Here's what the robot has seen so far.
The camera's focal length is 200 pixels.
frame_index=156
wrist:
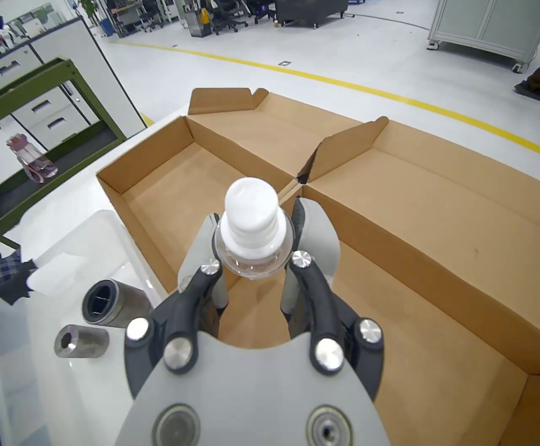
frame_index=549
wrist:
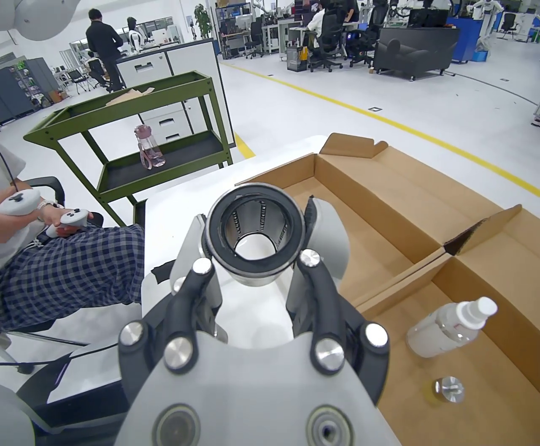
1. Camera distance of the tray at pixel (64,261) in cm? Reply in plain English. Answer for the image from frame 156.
The camera depth at the tray at pixel (64,261) is 25.6 centimeters.
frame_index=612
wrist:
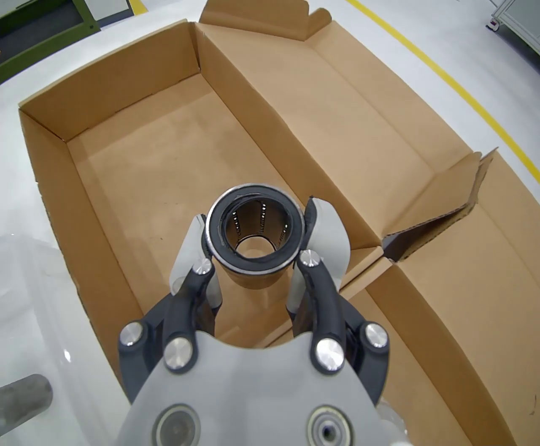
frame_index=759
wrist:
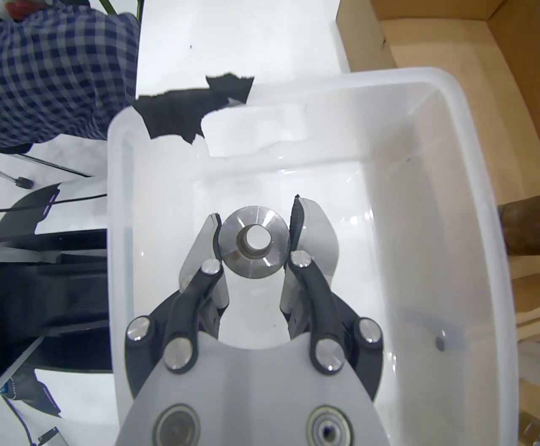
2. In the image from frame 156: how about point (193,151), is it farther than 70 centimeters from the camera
Nope.
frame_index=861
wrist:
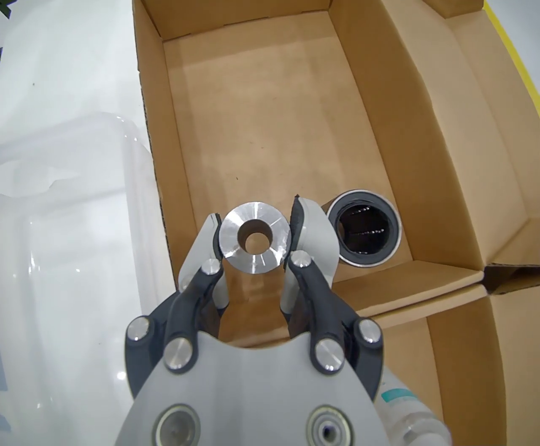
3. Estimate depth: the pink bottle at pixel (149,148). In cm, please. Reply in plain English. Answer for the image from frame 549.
Relative to the camera, the pink bottle at pixel (149,148) sits at a depth of 103.4 centimeters.
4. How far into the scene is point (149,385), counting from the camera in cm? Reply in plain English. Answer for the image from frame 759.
Seen from the camera, point (149,385) lies at a depth of 4.9 centimeters.
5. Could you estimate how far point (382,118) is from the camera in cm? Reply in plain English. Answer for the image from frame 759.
From where the picture was taken, point (382,118) is about 13.5 centimeters away.
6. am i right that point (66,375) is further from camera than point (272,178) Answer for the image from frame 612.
Nope.
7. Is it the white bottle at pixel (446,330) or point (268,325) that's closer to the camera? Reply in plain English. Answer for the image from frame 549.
Between point (268,325) and the white bottle at pixel (446,330), the nearer to the camera turns out to be the white bottle at pixel (446,330).
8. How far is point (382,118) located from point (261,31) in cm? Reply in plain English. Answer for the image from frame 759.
Point (382,118) and point (261,31) sit about 19.6 centimeters from each other.
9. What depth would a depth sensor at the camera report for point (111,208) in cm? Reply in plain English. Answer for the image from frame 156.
The camera depth at point (111,208) is 41.2 centimeters.
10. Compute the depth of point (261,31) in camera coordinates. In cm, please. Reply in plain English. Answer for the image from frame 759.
Looking through the camera, point (261,31) is about 23.0 centimeters away.
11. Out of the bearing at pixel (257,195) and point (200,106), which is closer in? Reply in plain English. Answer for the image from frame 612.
Between the bearing at pixel (257,195) and point (200,106), the one closer to the camera is the bearing at pixel (257,195).
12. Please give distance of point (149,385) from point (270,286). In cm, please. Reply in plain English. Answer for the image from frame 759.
The distance of point (149,385) from point (270,286) is about 14.1 centimeters.
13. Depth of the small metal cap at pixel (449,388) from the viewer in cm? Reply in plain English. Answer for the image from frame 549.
The depth of the small metal cap at pixel (449,388) is 18.0 centimeters.
